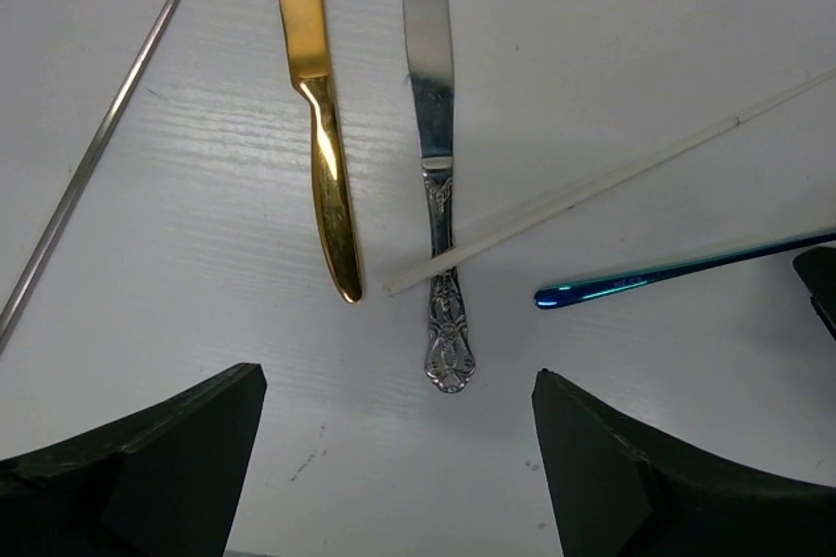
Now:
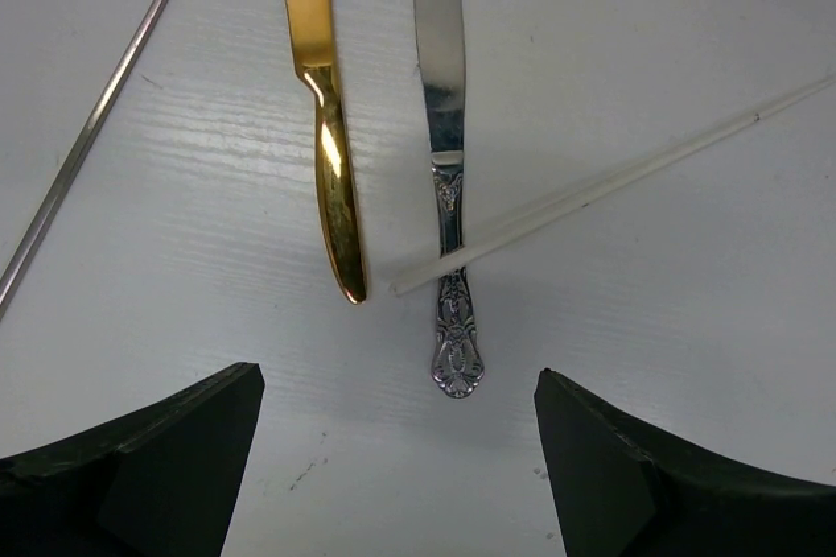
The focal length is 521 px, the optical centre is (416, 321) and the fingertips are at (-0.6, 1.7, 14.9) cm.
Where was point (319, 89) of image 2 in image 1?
[314, 99]
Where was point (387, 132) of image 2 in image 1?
[380, 139]
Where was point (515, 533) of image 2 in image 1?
[509, 523]
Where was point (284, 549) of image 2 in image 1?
[287, 538]
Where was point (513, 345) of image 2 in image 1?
[502, 341]
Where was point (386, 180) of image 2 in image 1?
[379, 184]
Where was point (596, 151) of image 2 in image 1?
[581, 154]
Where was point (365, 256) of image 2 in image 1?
[359, 258]
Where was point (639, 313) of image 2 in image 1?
[625, 310]
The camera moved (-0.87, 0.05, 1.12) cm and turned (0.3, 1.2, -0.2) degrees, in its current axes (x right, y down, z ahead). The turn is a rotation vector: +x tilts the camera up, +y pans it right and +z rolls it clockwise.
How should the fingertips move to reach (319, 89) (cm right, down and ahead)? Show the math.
Same point in image 1: (314, 99)
Lens distortion: small
Without the rotation = (314, 99) rotated by (-0.3, -1.2, 0.2) degrees = (304, 101)
Shift in x = 304 − 319 = -15 px
Pixels from centre = 304 − 416 = -112 px
Depth = (focal length × move right − pixels from centre × move ahead) ÷ shift = (521 × (-0.87) − (-112) × 1.12) ÷ (-15) = (-453.27 − (-125.44)) ÷ (-15) = -327.83 ÷ (-15) = 21.9 cm
Right of the camera = (x − centre x) × depth ÷ focal length = (319 − 416) × 21.9 ÷ 521 = -4.1 cm
Down from the camera = (y − centre y) × depth ÷ focal length = (89 − 321) × 21.9 ÷ 521 = -9.8 cm
Offset = (right, down, depth) − fingertips = (-4.1, -9.8, 21.9) − (-0.6, 1.7, 14.9) = (-3.5, -11.5, 7.0) cm
Between the fingers? no
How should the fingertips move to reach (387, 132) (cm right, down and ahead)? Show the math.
Same point in image 1: (380, 139)
Lens distortion: small
Without the rotation = (380, 139) rotated by (-0.3, -1.2, 0.2) degrees = (370, 142)
Shift in x = 370 − 387 = -17 px
Pixels from centre = 370 − 416 = -46 px
Depth = (focal length × move right − pixels from centre × move ahead) ÷ shift = (521 × (-0.87) − (-46) × 1.12) ÷ (-17) = (-453.27 − (-51.52)) ÷ (-17) = -401.75 ÷ (-17) = 23.6 cm
Right of the camera = (x − centre x) × depth ÷ focal length = (387 − 416) × 23.6 ÷ 521 = -1.3 cm
Down from the camera = (y − centre y) × depth ÷ focal length = (132 − 321) × 23.6 ÷ 521 = -8.6 cm
Offset = (right, down, depth) − fingertips = (-1.3, -8.6, 23.6) − (-0.6, 1.7, 14.9) = (-0.7, -10.3, 8.7) cm
Between the fingers? no
